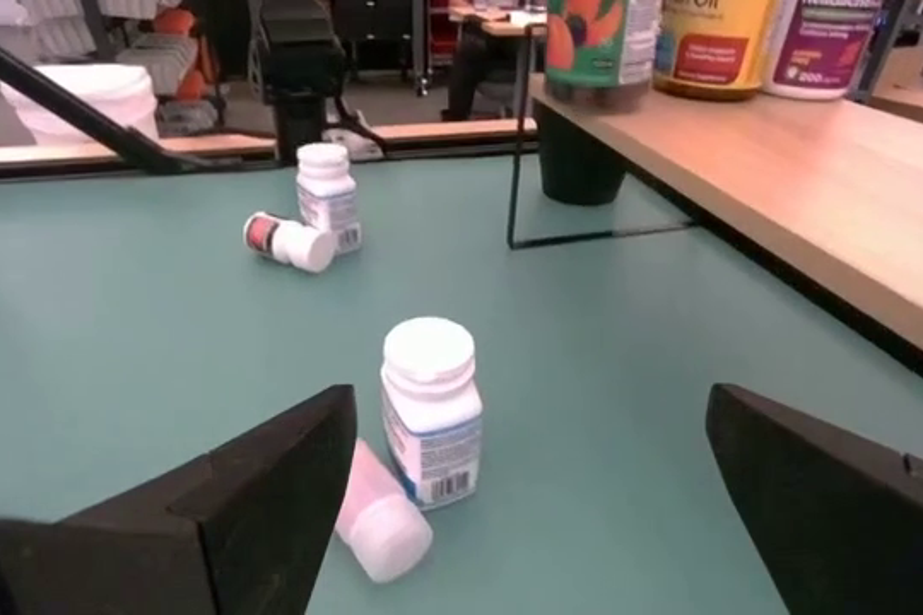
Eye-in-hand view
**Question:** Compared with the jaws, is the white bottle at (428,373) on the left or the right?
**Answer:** left

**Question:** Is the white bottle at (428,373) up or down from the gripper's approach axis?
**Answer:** down

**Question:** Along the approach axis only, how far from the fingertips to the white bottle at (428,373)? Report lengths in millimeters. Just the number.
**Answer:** 107

